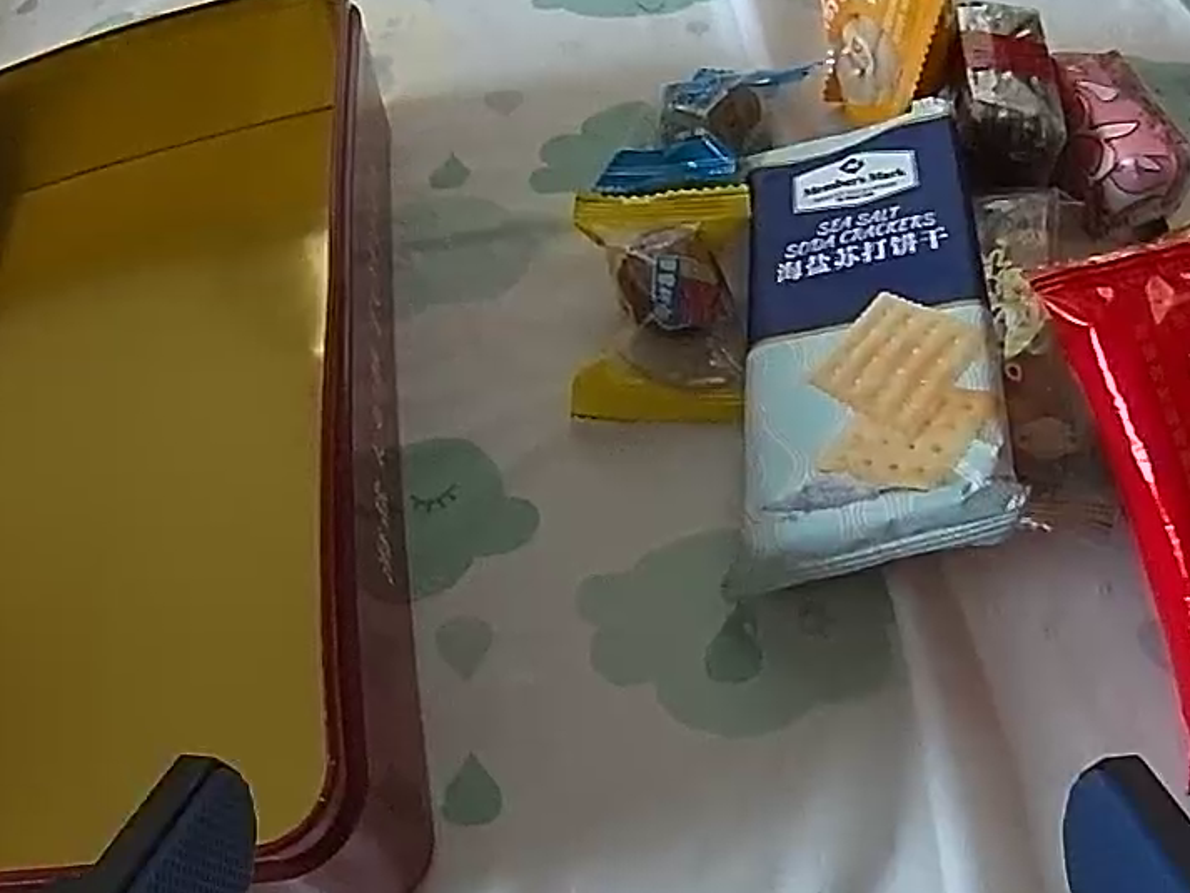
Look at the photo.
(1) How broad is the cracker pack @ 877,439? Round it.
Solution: 0.05 metres.
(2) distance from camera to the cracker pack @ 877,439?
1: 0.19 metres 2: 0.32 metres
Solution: 1
